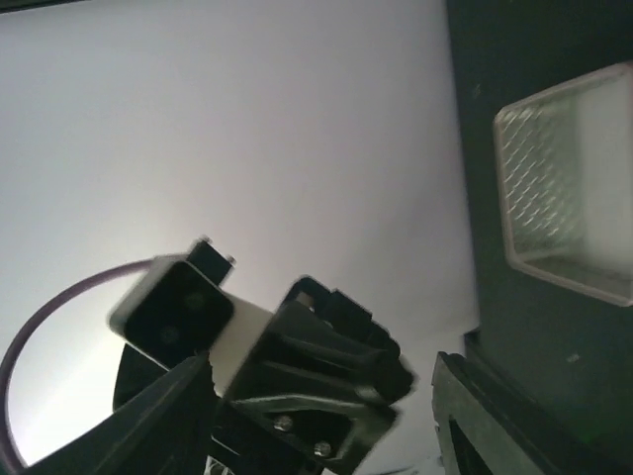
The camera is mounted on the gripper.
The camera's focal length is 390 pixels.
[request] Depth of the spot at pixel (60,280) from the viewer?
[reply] In this image, the depth of the spot at pixel (60,280) is roughly 72.7 centimetres.
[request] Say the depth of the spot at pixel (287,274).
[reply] The spot at pixel (287,274) appears at a camera distance of 74.2 centimetres.
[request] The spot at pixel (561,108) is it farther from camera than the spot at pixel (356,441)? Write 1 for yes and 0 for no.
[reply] 1
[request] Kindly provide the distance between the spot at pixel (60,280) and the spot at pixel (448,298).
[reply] The spot at pixel (60,280) and the spot at pixel (448,298) sit about 74.7 centimetres from each other.
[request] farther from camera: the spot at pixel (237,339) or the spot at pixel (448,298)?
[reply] In terms of distance to the camera, between the spot at pixel (237,339) and the spot at pixel (448,298) the larger belongs to the spot at pixel (448,298).
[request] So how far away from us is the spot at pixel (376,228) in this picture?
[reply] The camera is separated from the spot at pixel (376,228) by 73.3 centimetres.
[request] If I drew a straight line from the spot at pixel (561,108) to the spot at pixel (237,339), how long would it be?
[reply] A string stretched from the spot at pixel (561,108) to the spot at pixel (237,339) would measure 38.9 centimetres.
